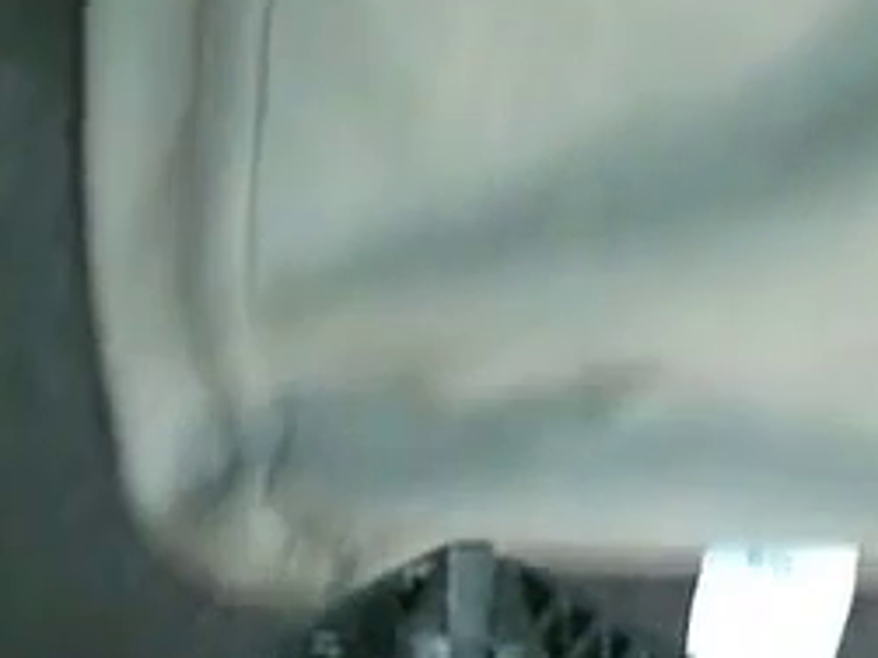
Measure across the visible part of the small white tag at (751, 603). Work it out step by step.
True size ≈ 2.0 cm
Edge pixels: (693, 589), (846, 628)
Size in pixels = √((846 − 693)² + (628 − 589)²) = 158 px
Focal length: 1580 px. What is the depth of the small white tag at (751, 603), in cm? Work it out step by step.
Distance from the camera = focal length × true size ÷ size in pixels = 1580 × 2.0 ÷ 158 = 20.0 cm
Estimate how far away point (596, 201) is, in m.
0.188
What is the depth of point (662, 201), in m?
0.187
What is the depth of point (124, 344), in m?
0.197
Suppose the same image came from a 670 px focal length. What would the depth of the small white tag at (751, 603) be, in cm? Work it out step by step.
Distance from the camera = focal length × true size ÷ size in pixels = 670 × 2.0 ÷ 158 = 8.5 cm
